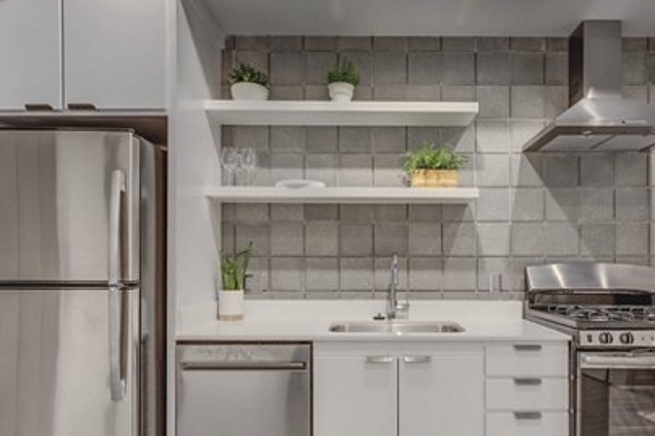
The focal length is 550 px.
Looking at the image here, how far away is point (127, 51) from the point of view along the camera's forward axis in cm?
258

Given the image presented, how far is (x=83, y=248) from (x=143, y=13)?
3.52ft

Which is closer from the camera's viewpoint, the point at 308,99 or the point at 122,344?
the point at 122,344

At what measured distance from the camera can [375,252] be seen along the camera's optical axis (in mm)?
3152

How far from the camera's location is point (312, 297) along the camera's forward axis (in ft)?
10.4

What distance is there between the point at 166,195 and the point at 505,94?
1.94 metres

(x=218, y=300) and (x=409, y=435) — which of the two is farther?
(x=218, y=300)

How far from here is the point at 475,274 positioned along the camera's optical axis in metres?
3.09

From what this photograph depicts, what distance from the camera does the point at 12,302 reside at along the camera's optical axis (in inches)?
90.3

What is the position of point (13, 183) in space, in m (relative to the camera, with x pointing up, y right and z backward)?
(0.13, -1.22, -2.33)

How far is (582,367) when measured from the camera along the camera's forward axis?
2.24m

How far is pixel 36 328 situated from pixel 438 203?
203cm

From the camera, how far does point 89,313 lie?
2.27 meters

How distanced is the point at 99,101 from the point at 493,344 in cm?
204

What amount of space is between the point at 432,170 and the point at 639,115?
1.04 metres

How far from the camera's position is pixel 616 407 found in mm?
2214

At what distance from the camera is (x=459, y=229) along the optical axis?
3.13m

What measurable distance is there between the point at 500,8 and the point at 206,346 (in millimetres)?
2185

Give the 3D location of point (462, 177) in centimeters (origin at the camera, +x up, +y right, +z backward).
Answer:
(23, 79, -316)

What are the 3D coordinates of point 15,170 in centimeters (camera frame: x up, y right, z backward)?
(18, -121, -233)

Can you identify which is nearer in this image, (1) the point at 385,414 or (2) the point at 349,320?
(1) the point at 385,414
